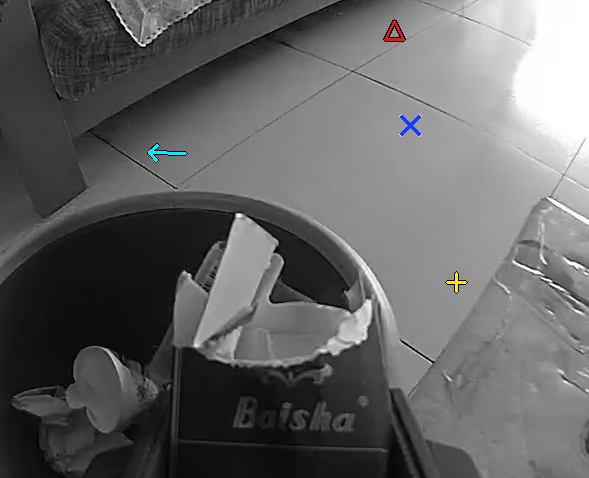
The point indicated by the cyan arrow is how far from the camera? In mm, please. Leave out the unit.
1109
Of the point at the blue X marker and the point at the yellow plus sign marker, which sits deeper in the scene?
point at the blue X marker
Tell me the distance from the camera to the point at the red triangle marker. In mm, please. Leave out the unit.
1515
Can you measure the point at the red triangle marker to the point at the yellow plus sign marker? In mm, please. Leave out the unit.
957
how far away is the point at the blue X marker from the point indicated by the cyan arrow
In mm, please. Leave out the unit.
581
